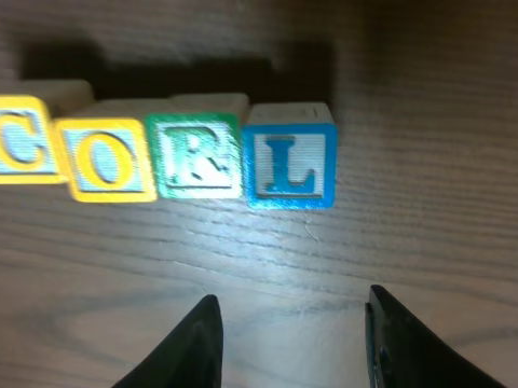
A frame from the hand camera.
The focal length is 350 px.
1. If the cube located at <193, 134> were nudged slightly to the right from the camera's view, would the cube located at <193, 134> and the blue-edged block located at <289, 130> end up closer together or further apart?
closer together
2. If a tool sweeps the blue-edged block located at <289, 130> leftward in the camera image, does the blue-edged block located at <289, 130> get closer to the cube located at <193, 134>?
yes
